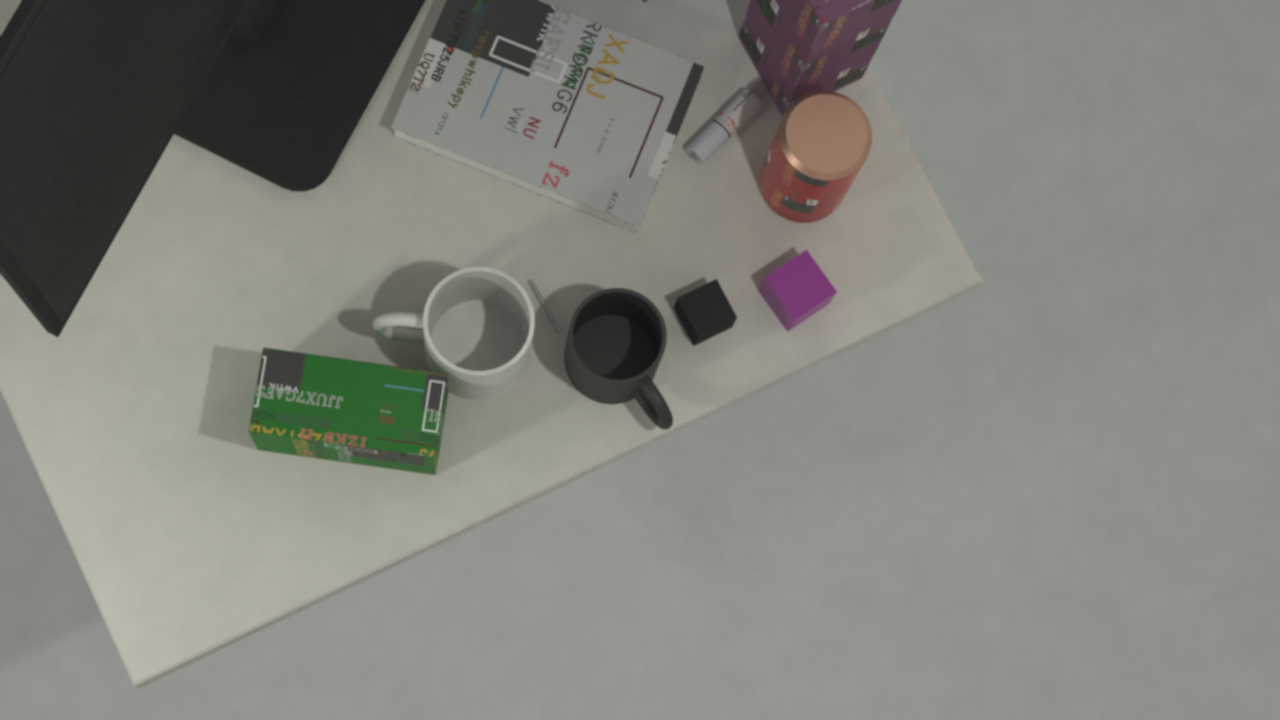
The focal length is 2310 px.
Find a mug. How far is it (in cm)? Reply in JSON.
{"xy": [471, 331], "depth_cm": 169.7}
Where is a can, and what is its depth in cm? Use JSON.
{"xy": [815, 156], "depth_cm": 162.1}
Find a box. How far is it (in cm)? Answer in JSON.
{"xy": [349, 411], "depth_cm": 160.6}
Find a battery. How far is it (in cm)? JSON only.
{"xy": [723, 126], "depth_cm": 172.9}
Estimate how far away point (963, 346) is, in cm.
251.3
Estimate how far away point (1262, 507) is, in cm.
250.0
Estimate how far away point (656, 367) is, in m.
1.638
